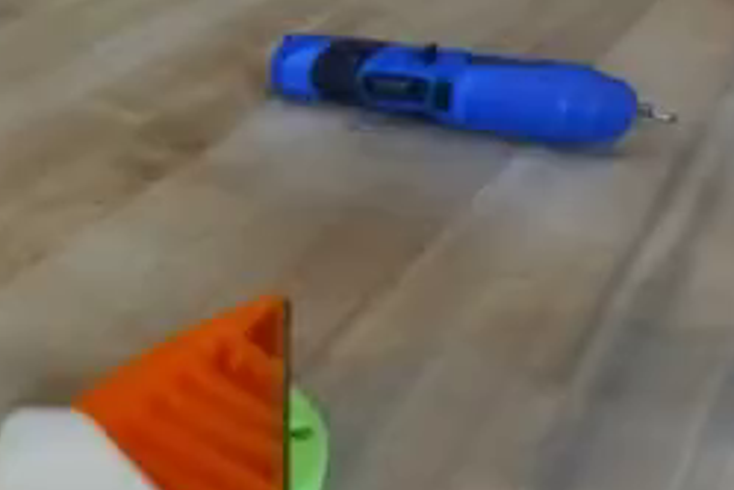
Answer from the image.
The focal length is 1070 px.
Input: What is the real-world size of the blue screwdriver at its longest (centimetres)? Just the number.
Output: 24.6
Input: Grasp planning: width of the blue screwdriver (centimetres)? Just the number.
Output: 4.2
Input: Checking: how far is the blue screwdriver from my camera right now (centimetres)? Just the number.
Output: 60.4
